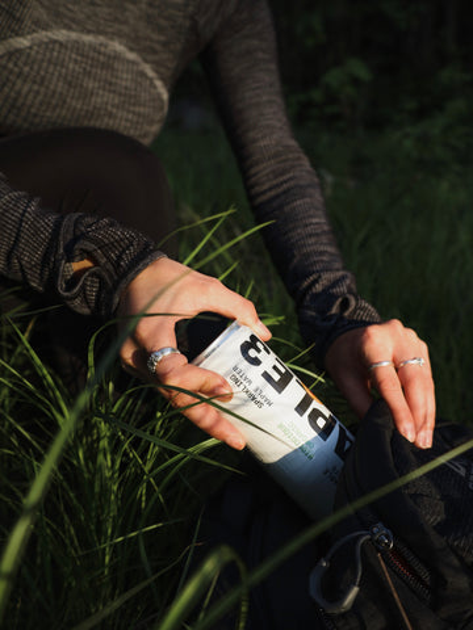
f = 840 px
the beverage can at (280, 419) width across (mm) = 53
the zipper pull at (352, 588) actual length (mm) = 60
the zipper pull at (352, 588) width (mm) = 24
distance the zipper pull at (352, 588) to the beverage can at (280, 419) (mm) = 116
